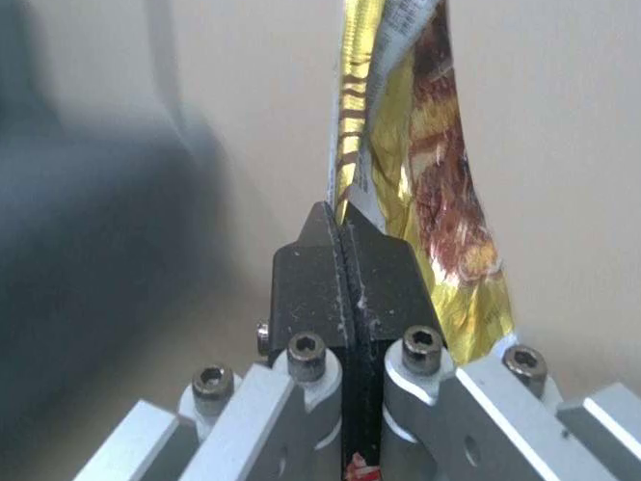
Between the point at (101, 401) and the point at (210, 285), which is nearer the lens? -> the point at (101, 401)
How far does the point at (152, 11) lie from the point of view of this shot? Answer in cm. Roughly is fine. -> ~89 cm
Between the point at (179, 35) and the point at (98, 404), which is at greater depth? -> the point at (179, 35)
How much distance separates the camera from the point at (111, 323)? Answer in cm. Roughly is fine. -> ~79 cm
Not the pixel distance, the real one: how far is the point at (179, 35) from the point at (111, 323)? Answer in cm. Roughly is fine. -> ~43 cm
